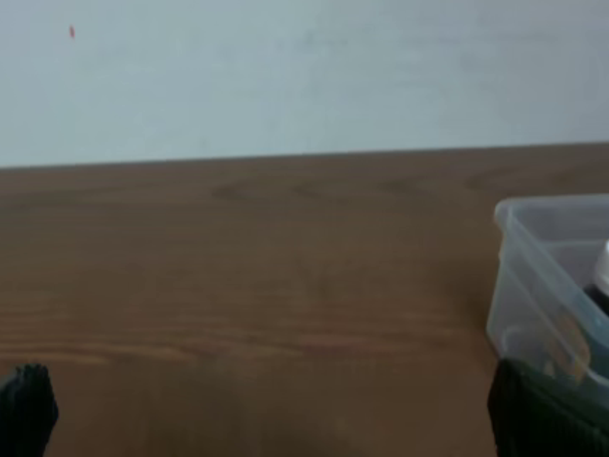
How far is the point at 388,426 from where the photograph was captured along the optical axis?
28.0 centimetres

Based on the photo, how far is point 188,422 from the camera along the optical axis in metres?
0.277

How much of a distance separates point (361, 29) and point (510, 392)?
0.521 metres

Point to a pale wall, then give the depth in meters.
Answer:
(257, 51), 0.543 meters

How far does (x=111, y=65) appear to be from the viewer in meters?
0.535

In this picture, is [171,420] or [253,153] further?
[253,153]

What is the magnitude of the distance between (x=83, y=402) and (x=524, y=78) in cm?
59.3

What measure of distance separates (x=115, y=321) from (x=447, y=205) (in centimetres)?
35.4

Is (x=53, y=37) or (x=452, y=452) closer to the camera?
(x=452, y=452)

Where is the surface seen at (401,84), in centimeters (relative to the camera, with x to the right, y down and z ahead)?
(11.7, -17.8, 58.0)

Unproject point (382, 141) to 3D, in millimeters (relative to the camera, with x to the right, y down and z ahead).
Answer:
(101, -115, 618)

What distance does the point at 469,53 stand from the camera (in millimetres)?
567

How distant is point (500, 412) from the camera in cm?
9.6

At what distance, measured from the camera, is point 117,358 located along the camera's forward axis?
317mm

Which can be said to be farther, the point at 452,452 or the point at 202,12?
the point at 202,12

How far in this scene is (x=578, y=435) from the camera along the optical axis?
7.3 centimetres

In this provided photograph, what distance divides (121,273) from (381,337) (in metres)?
0.230

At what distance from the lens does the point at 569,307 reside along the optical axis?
228mm
